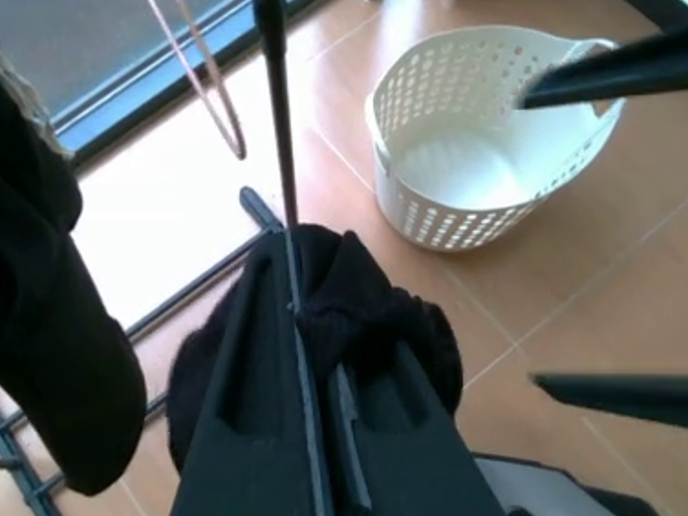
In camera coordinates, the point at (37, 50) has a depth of 115 centimetres.
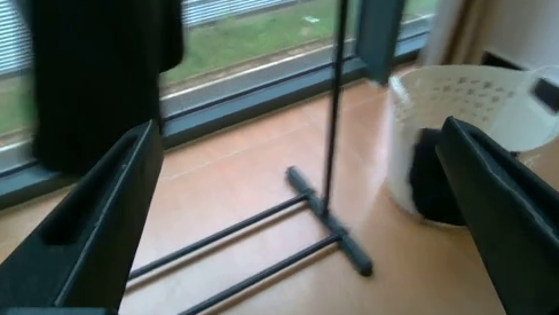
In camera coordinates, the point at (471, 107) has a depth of 115 centimetres.
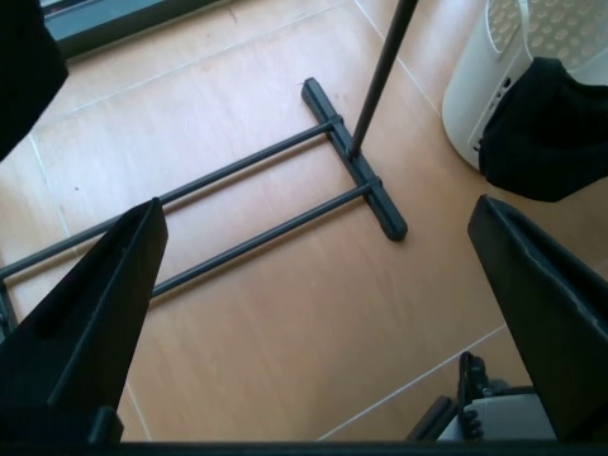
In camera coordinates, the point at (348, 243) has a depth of 84 centimetres.
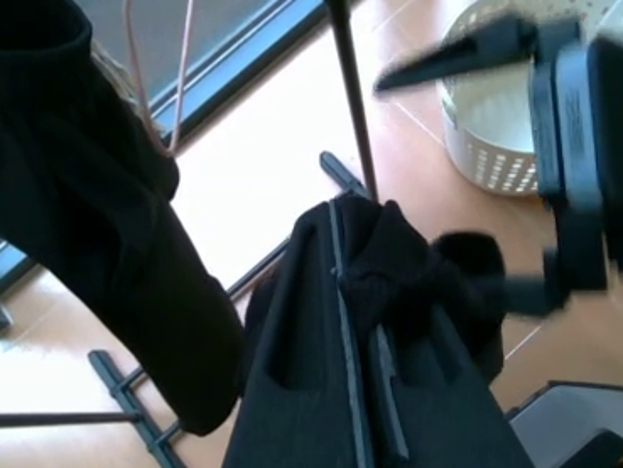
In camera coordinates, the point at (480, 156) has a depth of 114 centimetres.
